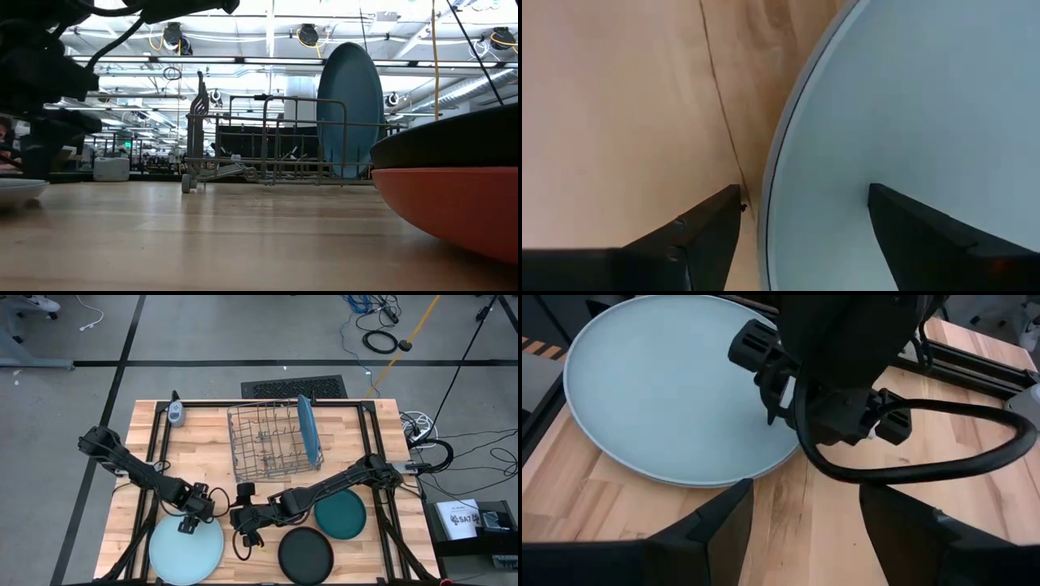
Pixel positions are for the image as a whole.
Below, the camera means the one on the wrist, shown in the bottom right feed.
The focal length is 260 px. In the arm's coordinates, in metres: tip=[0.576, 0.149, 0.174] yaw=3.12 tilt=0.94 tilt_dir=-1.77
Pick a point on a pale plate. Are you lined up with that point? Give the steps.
Pale plate: pixel (660, 391)
Spot straight below the gripper: (752, 552)
Gap right in the image ~ -0.117 m
Gap up in the image ~ 0.165 m
Image right, in the arm's axes = (cos(yaw), sin(yaw)) = (cos(3.12), sin(3.12)) = (-1.000, 0.022)
Image up, in the arm's axes = (-sin(yaw), cos(yaw)) = (-0.022, -1.000)
Move = gap right * image right + gap up * image up = -0.117 * (-1.000, 0.022) + 0.165 * (-0.022, -1.000) = (0.113, -0.168) m
Goal = tip + move = (0.576, 0.149) + (0.113, -0.168) = (0.689, -0.019) m
Length of the move = sqrt(0.113**2 + (-0.168)**2) = 0.202 m
Lined up (within 0.02 m)? 0.202 >= 0.02, so no
